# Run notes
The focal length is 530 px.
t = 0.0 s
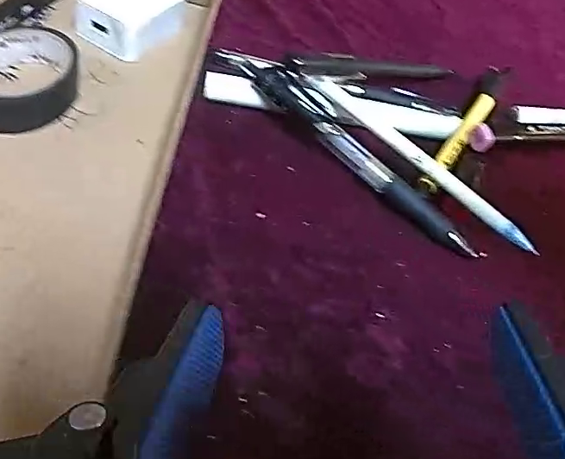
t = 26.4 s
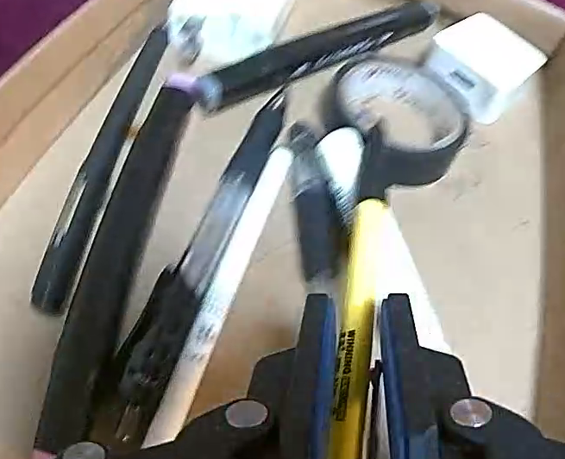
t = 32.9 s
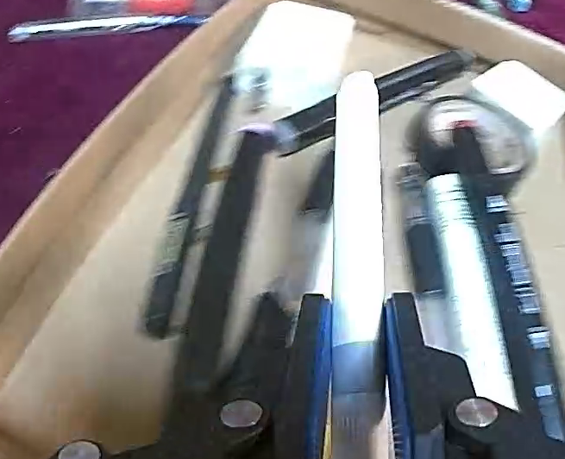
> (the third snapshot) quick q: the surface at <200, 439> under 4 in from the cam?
yep
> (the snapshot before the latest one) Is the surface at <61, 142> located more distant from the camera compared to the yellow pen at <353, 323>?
yep
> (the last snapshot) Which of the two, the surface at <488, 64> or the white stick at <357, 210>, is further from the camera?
surface at <488, 64>
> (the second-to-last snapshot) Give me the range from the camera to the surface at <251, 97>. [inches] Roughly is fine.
8
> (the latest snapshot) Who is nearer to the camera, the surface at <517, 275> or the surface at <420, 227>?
surface at <517, 275>
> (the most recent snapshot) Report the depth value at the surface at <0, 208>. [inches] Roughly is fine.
8
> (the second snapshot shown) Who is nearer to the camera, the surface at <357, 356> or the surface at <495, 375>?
surface at <357, 356>
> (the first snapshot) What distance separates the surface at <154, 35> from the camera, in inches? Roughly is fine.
10
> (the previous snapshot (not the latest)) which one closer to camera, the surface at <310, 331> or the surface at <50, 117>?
surface at <310, 331>
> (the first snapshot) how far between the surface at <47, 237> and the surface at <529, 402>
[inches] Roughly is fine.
7
